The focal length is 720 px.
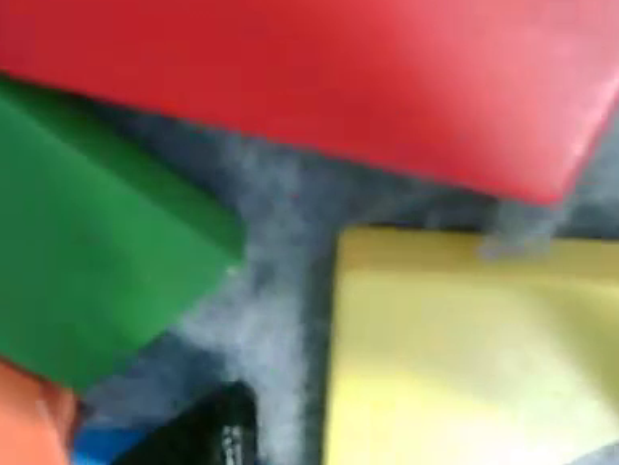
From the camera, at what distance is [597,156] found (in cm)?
8.7

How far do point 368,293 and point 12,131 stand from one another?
0.152ft

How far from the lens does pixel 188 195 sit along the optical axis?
8.9cm

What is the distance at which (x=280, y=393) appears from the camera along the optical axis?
11.9cm

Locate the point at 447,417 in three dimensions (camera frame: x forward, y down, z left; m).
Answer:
(0.109, 0.028, -0.021)

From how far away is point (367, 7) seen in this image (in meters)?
0.067

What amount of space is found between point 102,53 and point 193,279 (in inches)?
1.10

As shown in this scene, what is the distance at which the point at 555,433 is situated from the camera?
11.0 centimetres

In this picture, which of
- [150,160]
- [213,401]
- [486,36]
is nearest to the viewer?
[486,36]

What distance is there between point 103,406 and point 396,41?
0.083 metres

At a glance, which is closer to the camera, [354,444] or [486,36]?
[486,36]

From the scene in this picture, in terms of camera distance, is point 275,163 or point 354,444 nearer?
point 275,163

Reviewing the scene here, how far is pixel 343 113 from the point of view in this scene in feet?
0.240

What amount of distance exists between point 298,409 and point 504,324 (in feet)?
0.135

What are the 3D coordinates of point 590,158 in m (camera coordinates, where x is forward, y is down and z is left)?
(0.088, -0.009, -0.034)

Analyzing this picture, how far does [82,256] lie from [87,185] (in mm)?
10

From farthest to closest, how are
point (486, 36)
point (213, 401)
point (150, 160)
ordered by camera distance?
point (213, 401)
point (150, 160)
point (486, 36)

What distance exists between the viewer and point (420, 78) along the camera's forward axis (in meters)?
0.070

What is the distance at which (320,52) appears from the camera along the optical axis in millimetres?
70

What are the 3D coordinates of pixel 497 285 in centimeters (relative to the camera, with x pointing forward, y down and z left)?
(9.2, 0.7, -2.4)

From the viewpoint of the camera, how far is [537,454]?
0.114m

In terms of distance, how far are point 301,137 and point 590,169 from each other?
3.7cm

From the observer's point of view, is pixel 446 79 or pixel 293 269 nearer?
pixel 446 79
